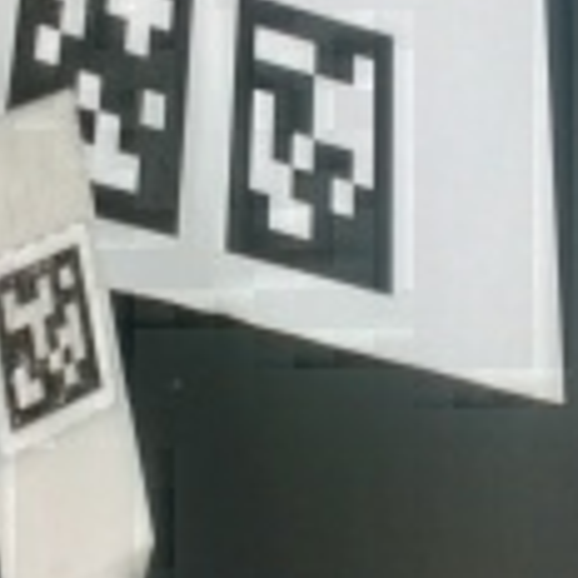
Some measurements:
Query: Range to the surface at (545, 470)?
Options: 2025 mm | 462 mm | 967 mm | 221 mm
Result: 221 mm
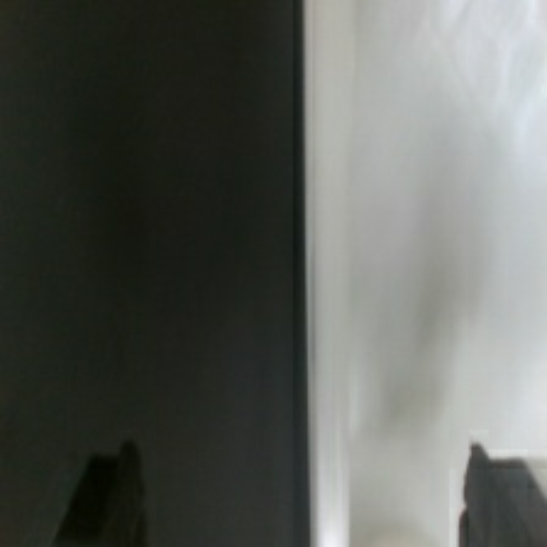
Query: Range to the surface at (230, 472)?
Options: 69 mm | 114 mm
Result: 114 mm
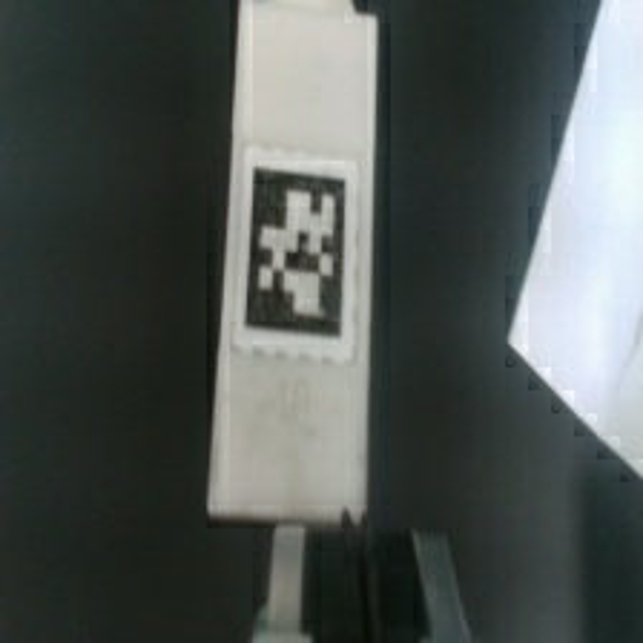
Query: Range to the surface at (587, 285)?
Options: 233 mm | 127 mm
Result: 127 mm
